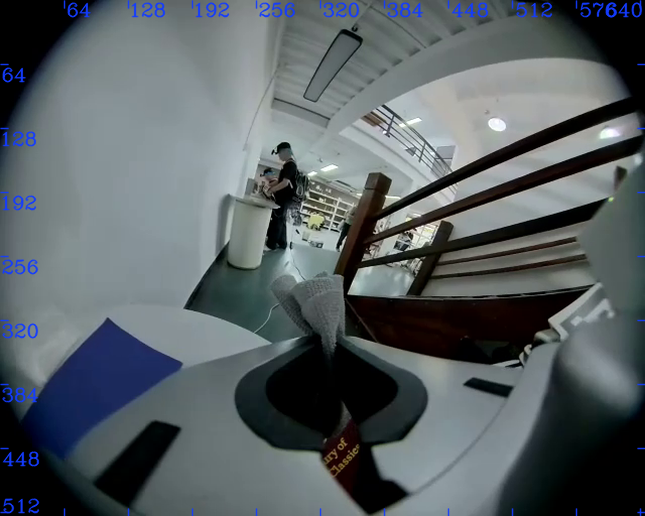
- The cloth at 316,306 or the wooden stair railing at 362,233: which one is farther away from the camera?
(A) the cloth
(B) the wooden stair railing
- B
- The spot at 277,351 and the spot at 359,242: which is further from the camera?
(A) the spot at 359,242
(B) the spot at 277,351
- A
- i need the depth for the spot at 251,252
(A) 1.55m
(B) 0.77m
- A
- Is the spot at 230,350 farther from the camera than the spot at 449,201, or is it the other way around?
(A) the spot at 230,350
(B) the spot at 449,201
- B
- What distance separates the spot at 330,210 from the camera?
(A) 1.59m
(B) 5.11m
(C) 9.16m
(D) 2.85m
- B
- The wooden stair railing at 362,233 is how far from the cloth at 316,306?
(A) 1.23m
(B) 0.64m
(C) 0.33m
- A
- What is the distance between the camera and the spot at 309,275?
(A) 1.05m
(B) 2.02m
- B
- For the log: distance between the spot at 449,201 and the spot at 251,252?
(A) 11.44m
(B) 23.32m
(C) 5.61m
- C
